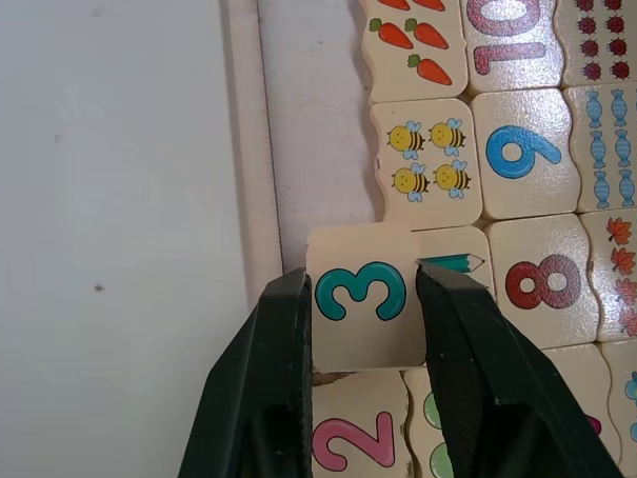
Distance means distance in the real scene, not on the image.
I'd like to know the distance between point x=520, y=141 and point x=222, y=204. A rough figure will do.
3 inches
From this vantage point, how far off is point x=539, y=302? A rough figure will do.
4 inches
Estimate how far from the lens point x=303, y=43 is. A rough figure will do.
5 inches
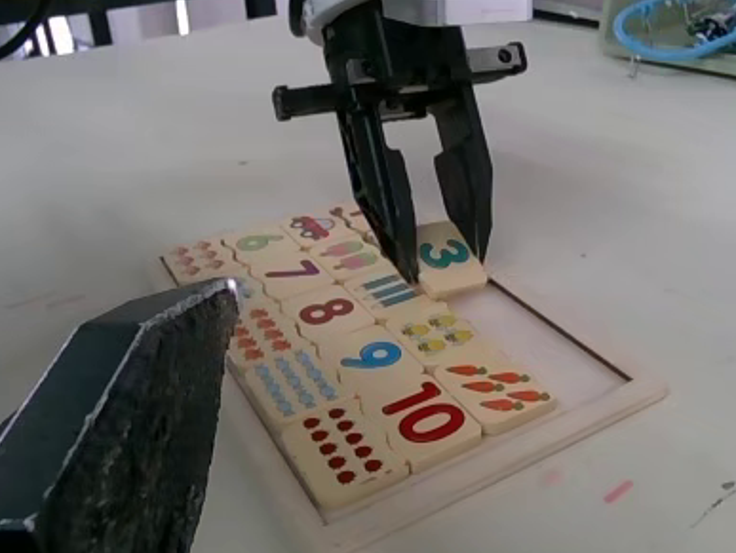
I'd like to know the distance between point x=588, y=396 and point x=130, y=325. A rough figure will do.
8 inches
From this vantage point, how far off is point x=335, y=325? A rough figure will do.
11 inches
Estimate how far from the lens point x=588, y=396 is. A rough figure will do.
9 inches
